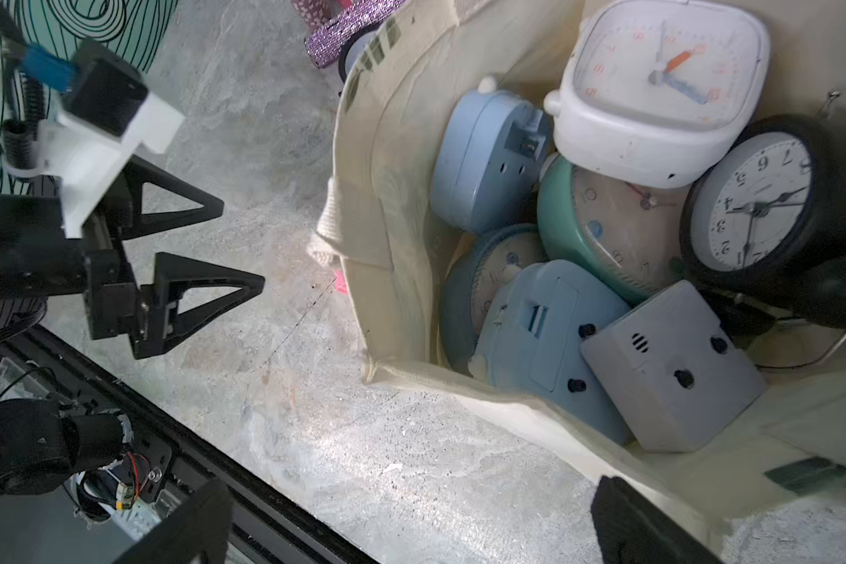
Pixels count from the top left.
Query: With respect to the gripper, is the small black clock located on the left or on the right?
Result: Right.
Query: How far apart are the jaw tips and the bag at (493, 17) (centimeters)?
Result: 22.3cm.
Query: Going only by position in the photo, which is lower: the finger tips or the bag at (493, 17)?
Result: The finger tips.
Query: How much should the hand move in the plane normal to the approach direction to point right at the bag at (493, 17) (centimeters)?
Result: Right by 4.6cm, then up by 12.2cm.
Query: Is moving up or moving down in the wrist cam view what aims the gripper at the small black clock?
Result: Up.
